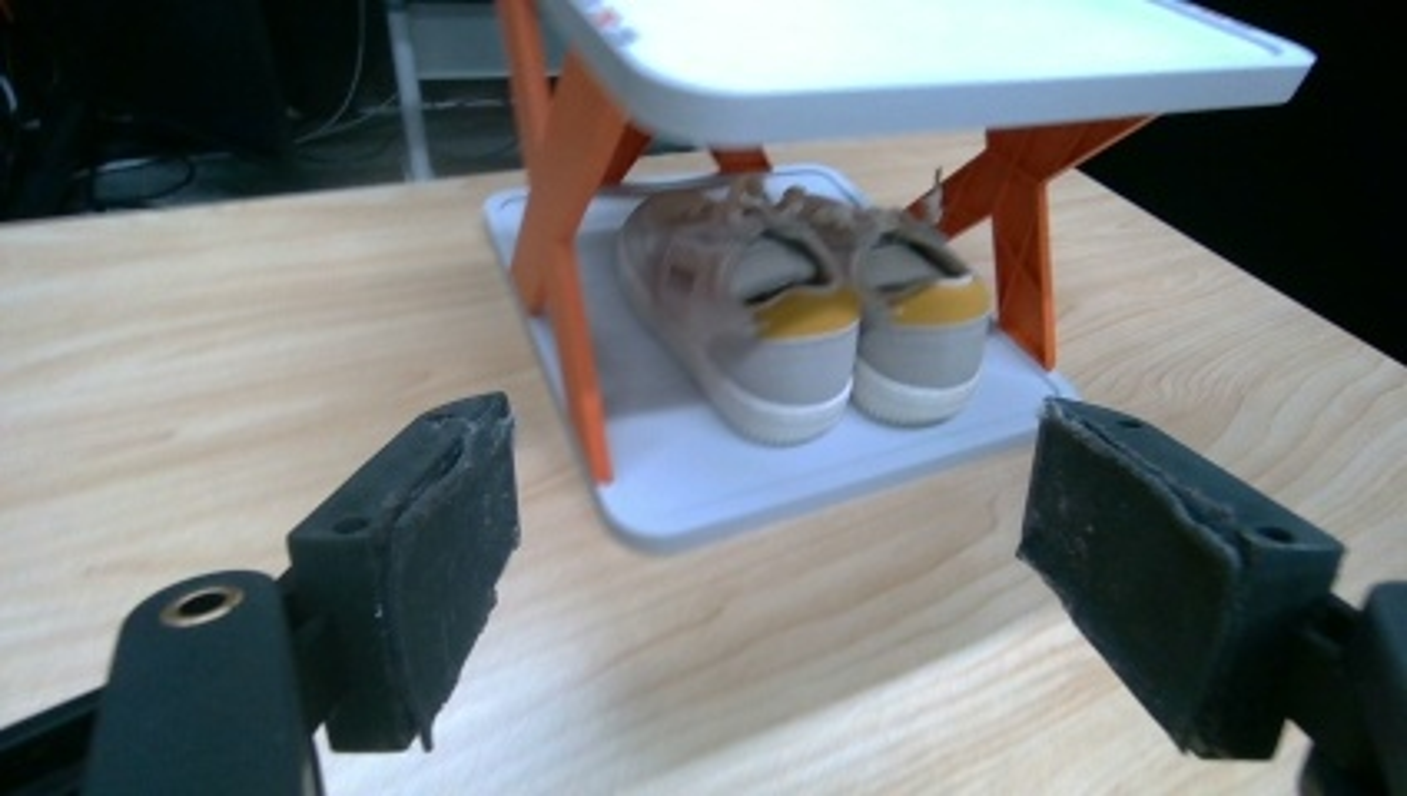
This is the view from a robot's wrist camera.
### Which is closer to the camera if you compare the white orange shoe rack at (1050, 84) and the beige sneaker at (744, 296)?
white orange shoe rack

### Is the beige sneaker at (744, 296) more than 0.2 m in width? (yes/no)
No.

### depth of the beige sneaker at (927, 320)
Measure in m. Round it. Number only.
0.29

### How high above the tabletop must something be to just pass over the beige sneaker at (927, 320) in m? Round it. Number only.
0.08

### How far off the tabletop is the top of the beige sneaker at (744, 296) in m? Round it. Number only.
0.08

